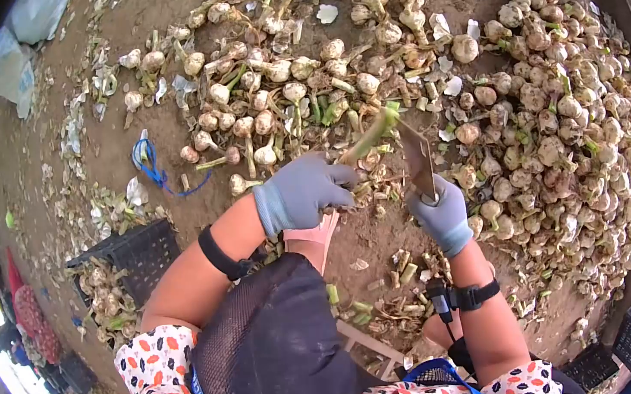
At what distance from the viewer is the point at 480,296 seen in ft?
0.97

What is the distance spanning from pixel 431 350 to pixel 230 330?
721mm

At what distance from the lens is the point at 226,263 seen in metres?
0.32

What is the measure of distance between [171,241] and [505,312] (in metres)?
0.73

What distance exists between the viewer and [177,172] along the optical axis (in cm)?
60.5

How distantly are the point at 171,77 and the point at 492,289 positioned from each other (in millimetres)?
805

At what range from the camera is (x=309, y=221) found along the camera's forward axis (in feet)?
1.10

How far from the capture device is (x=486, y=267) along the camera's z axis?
12.55 inches

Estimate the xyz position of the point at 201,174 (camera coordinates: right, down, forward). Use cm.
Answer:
(-27.8, -5.6, 60.0)

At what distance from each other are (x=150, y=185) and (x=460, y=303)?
73.6cm

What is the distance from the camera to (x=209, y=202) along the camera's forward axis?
620 millimetres

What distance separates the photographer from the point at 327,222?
0.54 metres

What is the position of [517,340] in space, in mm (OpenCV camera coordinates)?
(279, 207, 253)

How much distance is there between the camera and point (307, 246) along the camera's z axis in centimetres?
51.0

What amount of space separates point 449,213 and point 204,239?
326 mm

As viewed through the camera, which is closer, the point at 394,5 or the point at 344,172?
the point at 344,172

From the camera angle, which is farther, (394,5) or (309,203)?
(394,5)

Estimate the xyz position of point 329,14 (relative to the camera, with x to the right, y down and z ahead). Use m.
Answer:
(0.012, -0.384, 0.462)

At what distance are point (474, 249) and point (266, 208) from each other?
29.0 cm

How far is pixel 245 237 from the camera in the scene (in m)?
0.31
